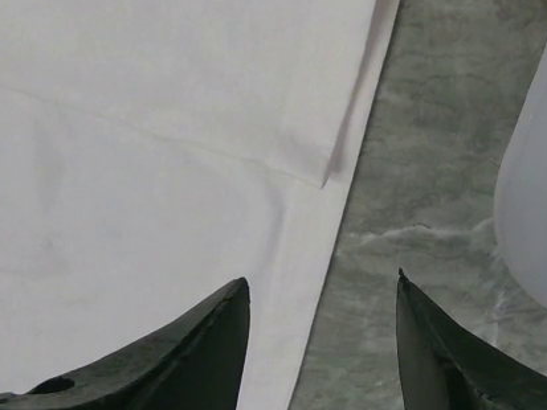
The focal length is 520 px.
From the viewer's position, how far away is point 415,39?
20.5 cm

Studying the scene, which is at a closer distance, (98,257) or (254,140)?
(254,140)

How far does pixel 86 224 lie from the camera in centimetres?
27.9

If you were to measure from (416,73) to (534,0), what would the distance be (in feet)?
0.168

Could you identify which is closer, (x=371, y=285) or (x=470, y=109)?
(x=470, y=109)

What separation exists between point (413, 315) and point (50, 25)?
0.202 metres

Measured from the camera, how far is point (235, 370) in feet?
0.423

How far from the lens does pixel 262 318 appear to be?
0.930 ft

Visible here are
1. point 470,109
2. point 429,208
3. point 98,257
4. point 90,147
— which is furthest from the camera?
point 98,257

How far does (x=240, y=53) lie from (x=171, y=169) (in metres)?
0.066

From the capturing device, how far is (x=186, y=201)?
26.1cm

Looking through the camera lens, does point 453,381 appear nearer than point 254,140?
Yes

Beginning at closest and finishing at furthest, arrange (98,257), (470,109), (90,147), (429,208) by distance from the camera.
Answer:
(470,109) < (429,208) < (90,147) < (98,257)

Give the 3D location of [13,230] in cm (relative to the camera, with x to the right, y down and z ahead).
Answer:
(-13.5, 1.4, 29.1)

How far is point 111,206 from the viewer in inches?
10.66

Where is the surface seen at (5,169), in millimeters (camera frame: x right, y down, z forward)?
(-130, -17, 274)

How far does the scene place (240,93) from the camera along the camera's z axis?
0.755 feet

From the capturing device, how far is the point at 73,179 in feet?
0.879

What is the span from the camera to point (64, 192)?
0.273 meters

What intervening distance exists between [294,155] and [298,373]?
0.439 ft

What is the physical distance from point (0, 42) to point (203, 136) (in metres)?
0.095

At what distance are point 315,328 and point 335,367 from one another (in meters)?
0.029

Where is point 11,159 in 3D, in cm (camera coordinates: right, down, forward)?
(-12.6, -2.2, 27.0)
